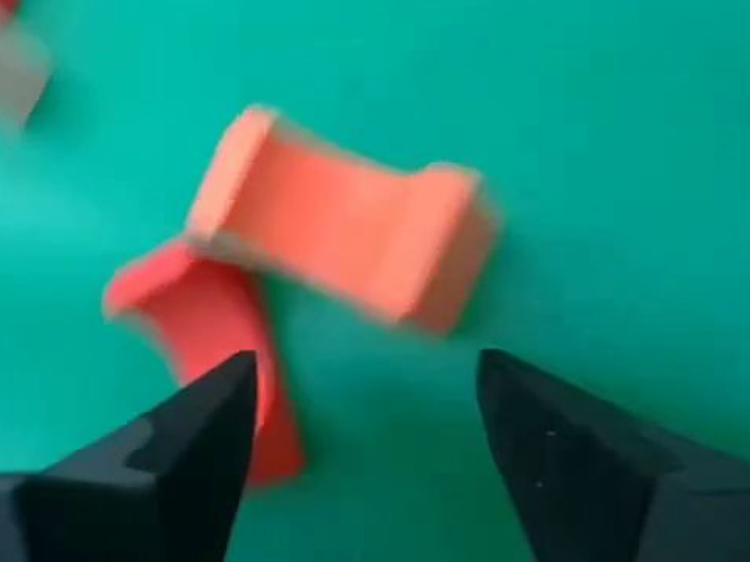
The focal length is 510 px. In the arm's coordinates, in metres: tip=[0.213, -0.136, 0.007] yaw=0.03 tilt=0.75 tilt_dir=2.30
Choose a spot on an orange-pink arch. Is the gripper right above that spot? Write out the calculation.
Orange-pink arch: at (346, 234)
Going straight down, the gripper lands at: (393, 371)
Offset right in the picture ≈ -0.002 m
Offset up in the picture ≈ 0.029 m
Picture right, in the arm's axes = (cos(yaw), sin(yaw)) = (cos(0.03), sin(0.03)) = (1.000, 0.030)
Picture up, in the arm's axes = (-sin(yaw), cos(yaw)) = (-0.030, 1.000)
Move = offset right × picture right + offset up × picture up = -0.002 × (1.000, 0.030) + 0.029 × (-0.030, 1.000) = (-0.003, 0.029) m
Target = tip + move = (0.213, -0.136) + (-0.003, 0.029) = (0.210, -0.107) m
Length of the move = √((-0.003)² + 0.029²) = 0.029 m
Lined up (within 0.02 m)? 0.029 ≥ 0.02, so no
